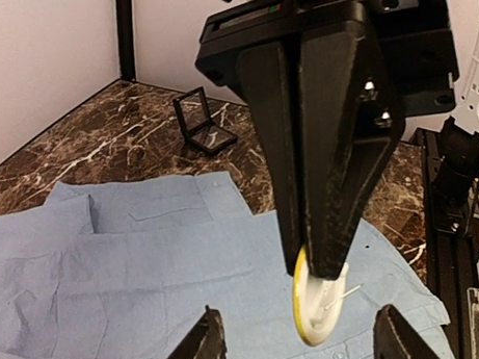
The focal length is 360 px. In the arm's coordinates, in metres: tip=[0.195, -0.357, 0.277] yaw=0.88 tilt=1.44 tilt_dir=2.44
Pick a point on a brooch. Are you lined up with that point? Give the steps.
Brooch: at (311, 308)
Where the gripper would land if lowered straight down: (298, 334)
Error right in the picture: about 0.004 m
Error up in the picture: about 0.009 m
Picture right, in the arm's axes = (cos(yaw), sin(yaw)) = (cos(0.88), sin(0.88)) = (0.637, 0.771)
Picture up, in the arm's axes = (-sin(yaw), cos(yaw)) = (-0.771, 0.637)
Move = error right * picture right + error up * picture up = 0.004 * (0.637, 0.771) + 0.009 * (-0.771, 0.637) = (-0.004, 0.009) m
Goal = tip + move = (0.195, -0.357) + (-0.004, 0.009) = (0.191, -0.348) m
Distance to move = sqrt((-0.004)^2 + 0.009^2) = 0.010 m
Lined up (within 0.02 m)? 0.010 < 0.02, so yes
